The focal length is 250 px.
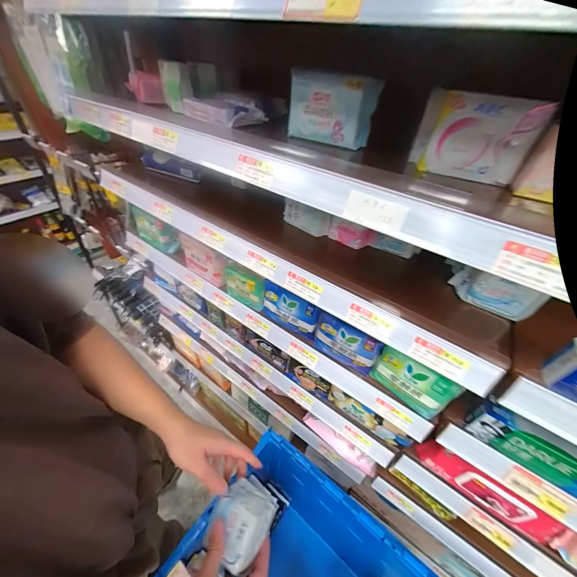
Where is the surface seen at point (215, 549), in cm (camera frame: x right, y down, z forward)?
(-9.9, 35.3, 33.9)

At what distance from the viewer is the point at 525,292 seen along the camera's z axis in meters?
0.319

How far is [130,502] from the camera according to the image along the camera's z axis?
0.359 meters

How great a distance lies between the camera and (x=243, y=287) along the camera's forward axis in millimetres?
541

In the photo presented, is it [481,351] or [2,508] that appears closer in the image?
[2,508]

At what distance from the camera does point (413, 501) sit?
0.593m

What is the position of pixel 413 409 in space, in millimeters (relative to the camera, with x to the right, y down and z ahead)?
(210, 203, 419)

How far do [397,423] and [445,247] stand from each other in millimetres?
339

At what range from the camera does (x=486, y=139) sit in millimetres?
277

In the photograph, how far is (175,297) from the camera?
0.818 metres

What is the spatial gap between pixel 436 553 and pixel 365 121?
1.098 metres

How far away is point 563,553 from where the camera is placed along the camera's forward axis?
0.404m

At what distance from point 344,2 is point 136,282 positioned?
1.358m

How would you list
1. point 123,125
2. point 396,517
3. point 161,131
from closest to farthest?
point 161,131, point 123,125, point 396,517

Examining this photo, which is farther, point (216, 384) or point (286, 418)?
point (216, 384)

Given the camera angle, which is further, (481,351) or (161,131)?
(161,131)

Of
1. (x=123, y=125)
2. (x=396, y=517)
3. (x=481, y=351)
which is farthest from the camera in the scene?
(x=396, y=517)

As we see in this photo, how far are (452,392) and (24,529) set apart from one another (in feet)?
1.637

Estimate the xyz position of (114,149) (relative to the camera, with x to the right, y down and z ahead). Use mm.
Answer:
(-704, -563, 1013)

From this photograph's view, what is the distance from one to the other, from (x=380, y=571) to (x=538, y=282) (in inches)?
33.20

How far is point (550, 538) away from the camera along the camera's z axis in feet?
1.330

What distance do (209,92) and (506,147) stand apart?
54.2 cm

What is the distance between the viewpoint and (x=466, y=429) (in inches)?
14.78
